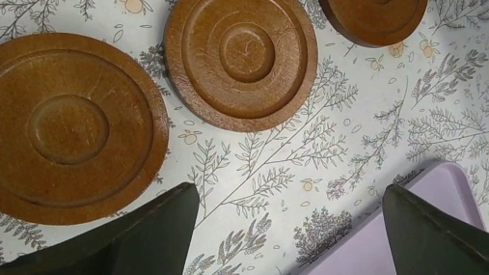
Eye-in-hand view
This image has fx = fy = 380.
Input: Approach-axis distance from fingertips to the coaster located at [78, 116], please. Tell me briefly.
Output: Still 2.8in.
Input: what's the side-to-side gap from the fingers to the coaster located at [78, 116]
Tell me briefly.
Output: Around 4.9in left.
